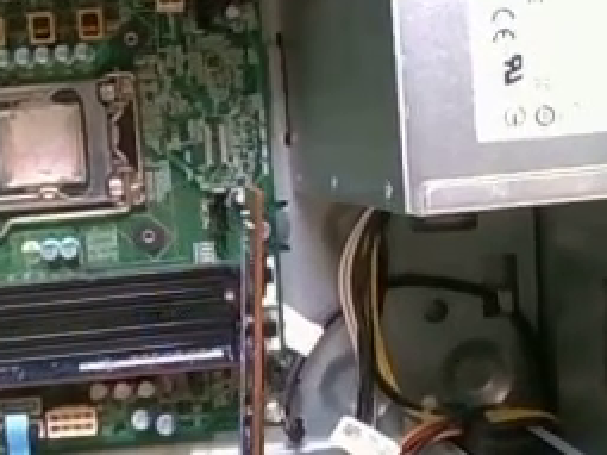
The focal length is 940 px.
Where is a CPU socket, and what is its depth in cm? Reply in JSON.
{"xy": [48, 148], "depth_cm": 35.3}
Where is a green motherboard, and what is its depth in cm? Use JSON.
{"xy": [27, 20], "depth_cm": 35.1}
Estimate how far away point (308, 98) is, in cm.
32.8
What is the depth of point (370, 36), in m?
0.24
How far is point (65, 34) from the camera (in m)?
0.35
